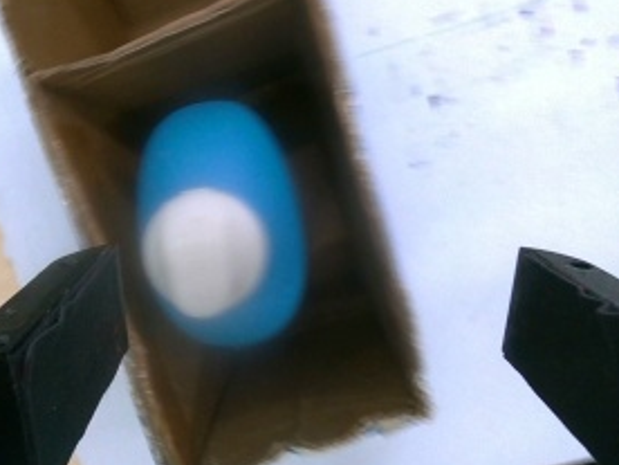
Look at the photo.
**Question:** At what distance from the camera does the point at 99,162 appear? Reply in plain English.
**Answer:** I'd estimate 18.4 cm.

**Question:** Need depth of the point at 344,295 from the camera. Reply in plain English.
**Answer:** Close to 31.9 cm.

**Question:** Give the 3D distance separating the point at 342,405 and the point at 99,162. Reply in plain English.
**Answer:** Best guess: 13.1 cm.

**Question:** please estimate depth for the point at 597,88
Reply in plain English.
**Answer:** Depth: 32.1 cm.

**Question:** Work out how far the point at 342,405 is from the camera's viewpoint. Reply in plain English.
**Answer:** It's 18.2 cm away.

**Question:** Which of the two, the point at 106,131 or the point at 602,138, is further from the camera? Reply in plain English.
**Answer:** The point at 602,138 is farther.

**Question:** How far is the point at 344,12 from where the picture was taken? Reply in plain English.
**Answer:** It's roughly 31.4 cm from the lens.

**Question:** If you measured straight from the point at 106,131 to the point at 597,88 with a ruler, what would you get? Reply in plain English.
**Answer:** Best guess: 29.6 cm.

